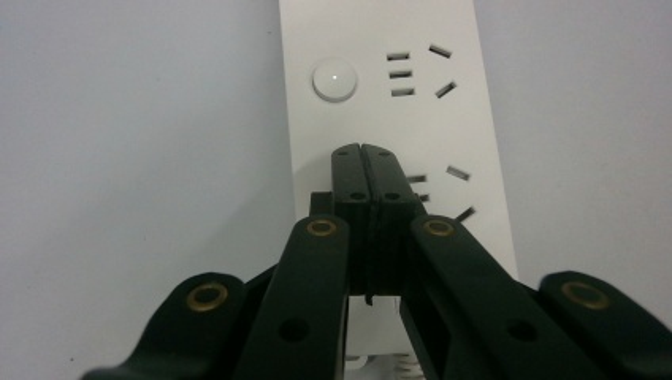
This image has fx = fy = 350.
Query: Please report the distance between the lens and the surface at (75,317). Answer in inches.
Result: 5 inches.
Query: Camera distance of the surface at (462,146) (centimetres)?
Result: Around 12 centimetres.
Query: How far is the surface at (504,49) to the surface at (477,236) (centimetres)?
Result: Around 9 centimetres.
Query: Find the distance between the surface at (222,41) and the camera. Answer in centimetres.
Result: 15 centimetres, roughly.
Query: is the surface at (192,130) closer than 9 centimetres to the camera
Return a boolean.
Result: false
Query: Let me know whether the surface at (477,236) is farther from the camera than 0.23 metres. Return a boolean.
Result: false
